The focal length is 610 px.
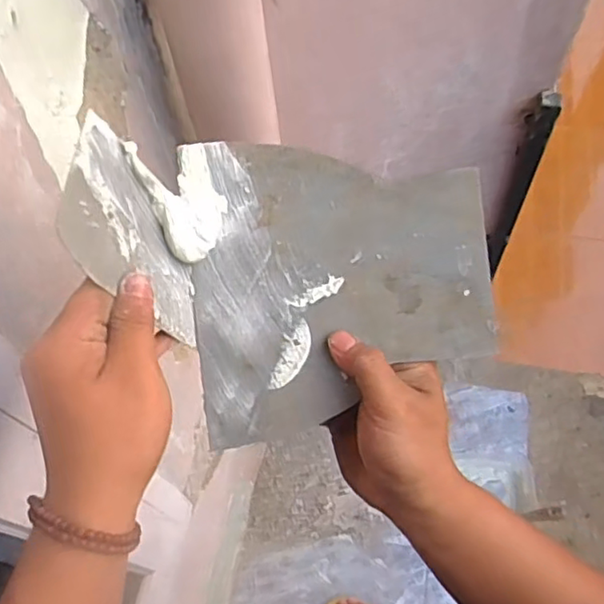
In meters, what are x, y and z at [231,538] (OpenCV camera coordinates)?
(-0.146, 0.488, 1.263)

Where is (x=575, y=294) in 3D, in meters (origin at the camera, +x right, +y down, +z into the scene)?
(0.693, -0.018, 1.570)

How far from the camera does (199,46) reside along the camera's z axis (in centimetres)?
51.7

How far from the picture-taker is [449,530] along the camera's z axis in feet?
1.220

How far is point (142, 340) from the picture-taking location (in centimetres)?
30.9

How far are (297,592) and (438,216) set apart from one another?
1.142 metres

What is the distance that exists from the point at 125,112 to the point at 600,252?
1.412 meters

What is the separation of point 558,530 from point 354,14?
41.95 inches

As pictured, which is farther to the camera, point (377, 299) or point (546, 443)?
point (546, 443)

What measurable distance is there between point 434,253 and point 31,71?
0.977ft

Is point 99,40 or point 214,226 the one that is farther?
point 99,40

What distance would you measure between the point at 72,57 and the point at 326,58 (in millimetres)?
352

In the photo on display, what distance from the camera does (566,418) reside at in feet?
4.648

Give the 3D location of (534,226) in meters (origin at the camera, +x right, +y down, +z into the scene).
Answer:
(0.591, -0.193, 1.573)

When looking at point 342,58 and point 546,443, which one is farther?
point 546,443

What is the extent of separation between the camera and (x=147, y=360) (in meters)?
0.305

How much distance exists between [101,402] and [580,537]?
1.253 meters

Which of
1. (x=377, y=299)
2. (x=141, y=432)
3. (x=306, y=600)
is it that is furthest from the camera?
(x=306, y=600)

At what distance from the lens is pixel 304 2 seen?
0.653 meters

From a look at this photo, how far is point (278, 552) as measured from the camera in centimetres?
136.0

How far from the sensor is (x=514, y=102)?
0.846 metres

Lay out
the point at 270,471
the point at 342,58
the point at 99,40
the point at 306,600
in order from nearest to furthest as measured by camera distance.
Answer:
the point at 99,40 < the point at 342,58 < the point at 306,600 < the point at 270,471

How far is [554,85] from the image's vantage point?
83.3 cm
